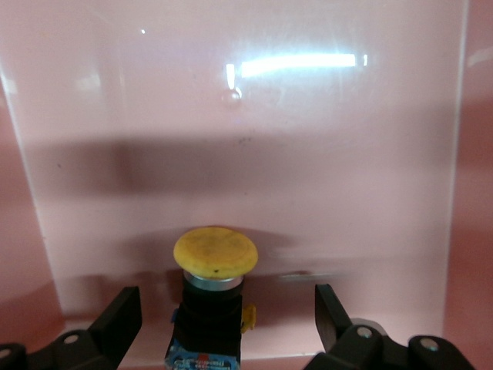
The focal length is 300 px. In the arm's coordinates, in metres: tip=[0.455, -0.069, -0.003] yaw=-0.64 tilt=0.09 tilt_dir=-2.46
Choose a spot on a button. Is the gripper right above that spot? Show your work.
Button: at (214, 266)
Going straight down, the gripper lands at: (228, 294)
Error right in the image ≈ -0.005 m
Error up in the image ≈ 0.026 m
Image right, in the arm's axes = (cos(yaw), sin(yaw)) = (cos(-0.64), sin(-0.64)) = (0.802, -0.597)
Image up, in the arm's axes = (-sin(yaw), cos(yaw)) = (0.597, 0.802)
Move = error right × image right + error up × image up = -0.005 × (0.802, -0.597) + 0.026 × (0.597, 0.802) = (0.012, 0.024) m
Target = tip + move = (0.455, -0.069) + (0.012, 0.024) = (0.467, -0.045) m
Length of the move = √(0.012² + 0.024²) = 0.027 m
Lined up (within 0.02 m)? 0.027 ≥ 0.02, so no
